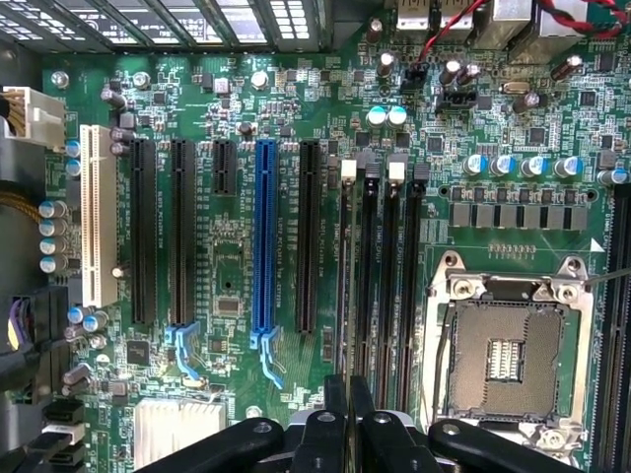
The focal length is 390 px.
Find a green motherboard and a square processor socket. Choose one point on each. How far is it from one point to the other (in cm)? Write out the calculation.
Green motherboard: at (202, 99), depth ≈ 18.8 cm
Square processor socket: at (505, 342), depth ≈ 18.5 cm
Offset in the image plane ≈ 18.8 cm
Depth offset = 18.8 - 18.5 = 0.3 cm
Straight-line distance = sqrt(offset in the image plane^2 + depth offset^2) = sqrt(18.8^2 + 0.3^2) = 18.8 cm
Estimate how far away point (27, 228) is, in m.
0.191
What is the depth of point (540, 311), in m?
0.181
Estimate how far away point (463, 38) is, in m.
0.171
